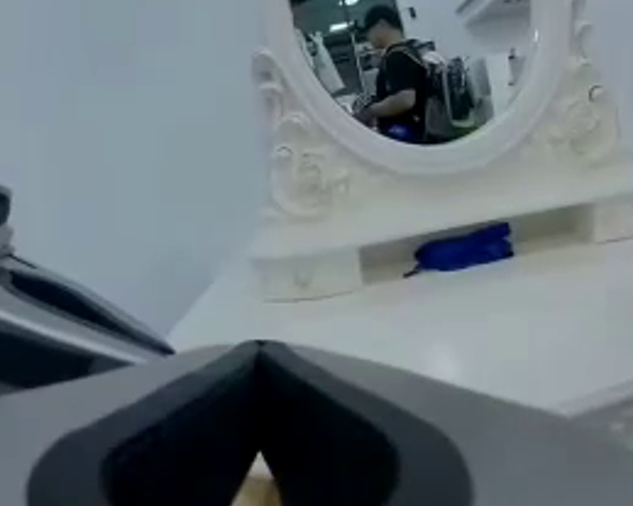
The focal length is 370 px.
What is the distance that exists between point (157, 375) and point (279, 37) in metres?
0.628

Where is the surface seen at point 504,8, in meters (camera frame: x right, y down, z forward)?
(0.370, -0.431, 0.562)

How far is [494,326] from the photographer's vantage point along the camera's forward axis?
0.441 meters

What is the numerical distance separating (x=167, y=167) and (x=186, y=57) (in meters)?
0.229

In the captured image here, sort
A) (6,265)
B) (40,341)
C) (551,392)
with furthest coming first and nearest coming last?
(551,392) > (6,265) > (40,341)

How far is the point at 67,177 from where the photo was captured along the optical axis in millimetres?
726

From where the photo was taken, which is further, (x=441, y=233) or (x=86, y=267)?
(x=86, y=267)

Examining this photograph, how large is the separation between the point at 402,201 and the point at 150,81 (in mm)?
547

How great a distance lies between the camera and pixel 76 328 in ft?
0.417

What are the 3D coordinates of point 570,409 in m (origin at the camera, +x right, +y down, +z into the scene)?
(0.226, 0.148, 0.305)

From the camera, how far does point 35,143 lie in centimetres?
70.3

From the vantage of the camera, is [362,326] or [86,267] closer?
[362,326]

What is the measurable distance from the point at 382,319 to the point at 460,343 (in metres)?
0.117

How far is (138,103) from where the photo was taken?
65.4cm

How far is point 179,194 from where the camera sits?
0.715 meters

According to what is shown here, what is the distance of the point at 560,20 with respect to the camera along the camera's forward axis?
1.709 ft

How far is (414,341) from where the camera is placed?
45.4cm

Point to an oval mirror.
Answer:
(414,40)
